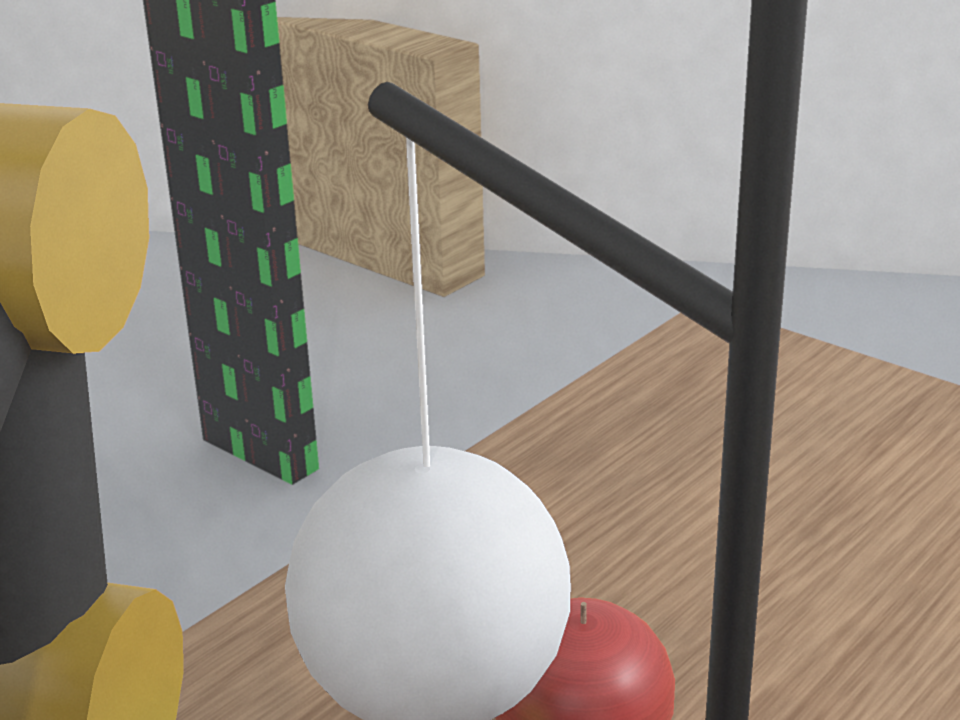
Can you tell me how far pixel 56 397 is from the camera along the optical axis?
0.429 metres

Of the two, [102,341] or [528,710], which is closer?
[102,341]

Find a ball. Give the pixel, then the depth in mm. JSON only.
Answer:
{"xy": [428, 588], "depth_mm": 311}

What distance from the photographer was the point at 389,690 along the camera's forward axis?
0.317 meters

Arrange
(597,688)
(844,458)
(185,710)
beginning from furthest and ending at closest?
(844,458), (185,710), (597,688)

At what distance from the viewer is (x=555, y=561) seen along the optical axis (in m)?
0.330

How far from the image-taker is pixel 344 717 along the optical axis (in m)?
0.704

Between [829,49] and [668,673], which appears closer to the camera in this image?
[668,673]

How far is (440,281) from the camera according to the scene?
109.96 inches

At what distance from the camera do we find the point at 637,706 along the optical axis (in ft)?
2.053

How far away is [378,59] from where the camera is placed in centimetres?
267.1

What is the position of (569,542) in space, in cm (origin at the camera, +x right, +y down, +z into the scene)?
(5.0, 10.3, 82.4)

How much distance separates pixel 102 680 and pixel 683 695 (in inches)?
13.64

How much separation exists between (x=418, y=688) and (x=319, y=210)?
2678 mm

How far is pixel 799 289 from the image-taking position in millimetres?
2801

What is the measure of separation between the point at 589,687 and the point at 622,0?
2.240 meters

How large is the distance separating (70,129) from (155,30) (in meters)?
1.714

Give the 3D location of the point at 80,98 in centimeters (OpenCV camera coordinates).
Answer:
(-82.0, -53.7, 300.7)
